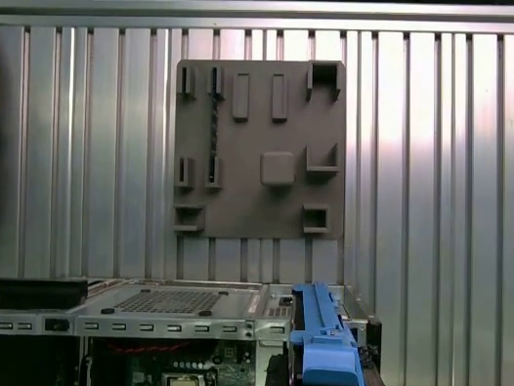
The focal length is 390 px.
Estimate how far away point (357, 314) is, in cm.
34.4
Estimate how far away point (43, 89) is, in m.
0.48
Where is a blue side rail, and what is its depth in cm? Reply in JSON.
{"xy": [330, 365], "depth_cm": 12.0}
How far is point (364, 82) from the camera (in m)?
0.48
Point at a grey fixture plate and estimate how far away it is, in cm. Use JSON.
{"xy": [272, 183], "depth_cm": 33.3}
